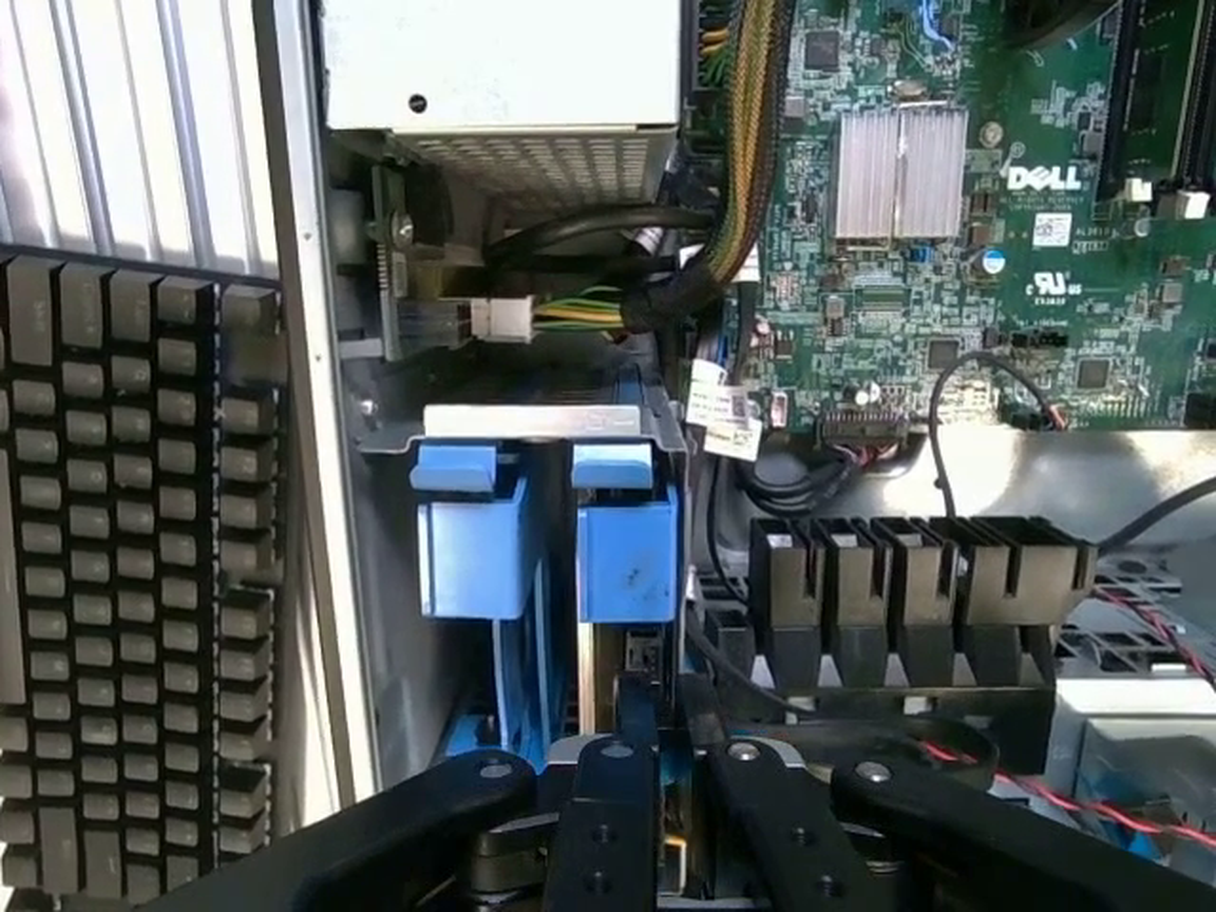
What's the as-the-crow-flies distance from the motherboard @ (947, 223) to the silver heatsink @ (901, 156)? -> 1.1in
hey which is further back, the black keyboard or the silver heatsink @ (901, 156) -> the black keyboard
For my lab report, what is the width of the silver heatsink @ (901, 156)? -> 1.7in
